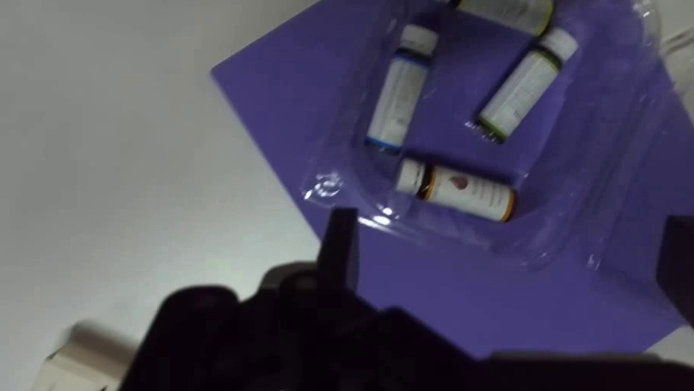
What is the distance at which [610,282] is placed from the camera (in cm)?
39.4

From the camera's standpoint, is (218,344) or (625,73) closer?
(218,344)

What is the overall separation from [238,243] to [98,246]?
0.287ft

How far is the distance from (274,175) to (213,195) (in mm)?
41

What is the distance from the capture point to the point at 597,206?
382 millimetres

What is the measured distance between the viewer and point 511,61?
36.2 centimetres

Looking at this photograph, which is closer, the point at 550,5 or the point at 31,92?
the point at 550,5

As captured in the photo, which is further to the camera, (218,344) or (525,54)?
(525,54)

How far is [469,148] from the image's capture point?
14.66 inches

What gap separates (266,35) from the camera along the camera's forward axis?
0.36 metres

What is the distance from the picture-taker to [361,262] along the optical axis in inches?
15.34

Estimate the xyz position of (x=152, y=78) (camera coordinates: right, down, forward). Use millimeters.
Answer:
(-120, -74, 364)

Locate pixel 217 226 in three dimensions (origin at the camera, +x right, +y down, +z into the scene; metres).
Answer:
(-0.084, 0.020, 0.383)

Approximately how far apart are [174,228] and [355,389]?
1.009ft

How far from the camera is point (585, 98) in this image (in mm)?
368

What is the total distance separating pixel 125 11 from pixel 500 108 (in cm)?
23.8

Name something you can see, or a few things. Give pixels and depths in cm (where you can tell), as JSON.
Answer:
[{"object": "clear container", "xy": [645, 17]}, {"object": "purple mat", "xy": [481, 305], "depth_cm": 39.7}]

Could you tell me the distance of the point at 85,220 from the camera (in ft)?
1.25
